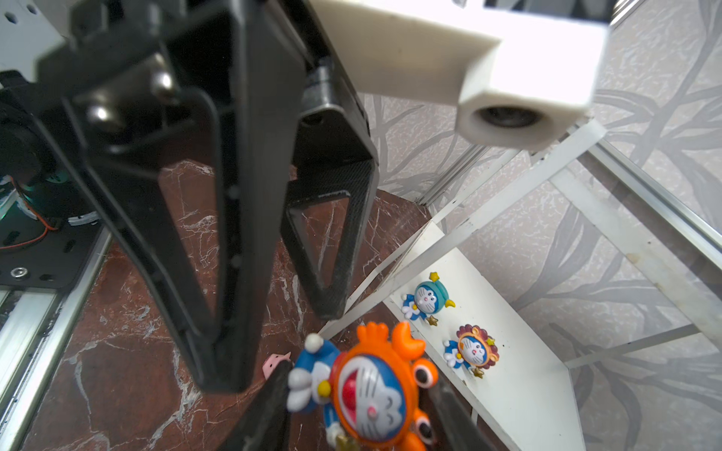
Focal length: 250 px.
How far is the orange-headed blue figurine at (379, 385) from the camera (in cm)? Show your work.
Physical span: about 4.5 cm
Edges: (289, 383), (430, 387)
Apparent span = sqrt((430 - 289)^2 + (387 - 383)^2) = 141 px
Distance from the camera = focal length * physical span / apparent span = 250 * 4.5 / 141 = 8.0 cm
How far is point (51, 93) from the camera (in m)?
0.061
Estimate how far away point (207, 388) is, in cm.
6.6
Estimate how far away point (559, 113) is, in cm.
6.7
